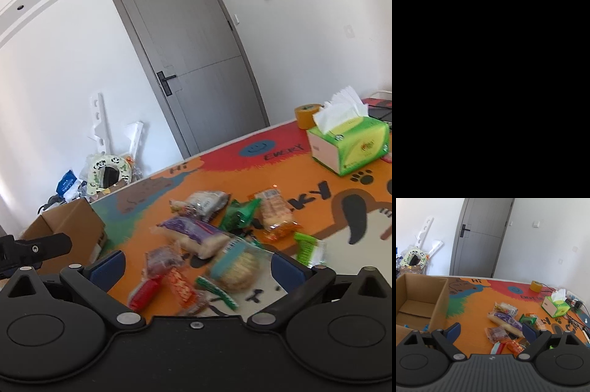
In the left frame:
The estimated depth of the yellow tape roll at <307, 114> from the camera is 50.7 cm.
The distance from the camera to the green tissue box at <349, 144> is 28.3 cm.
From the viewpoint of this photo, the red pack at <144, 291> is 25.1 cm away.
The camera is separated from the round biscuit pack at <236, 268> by 22.5 cm.
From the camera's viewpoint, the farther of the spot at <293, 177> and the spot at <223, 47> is the spot at <223, 47>.
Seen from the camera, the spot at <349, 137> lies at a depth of 28.3 cm.
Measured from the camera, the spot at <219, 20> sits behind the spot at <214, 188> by 110.4 cm.
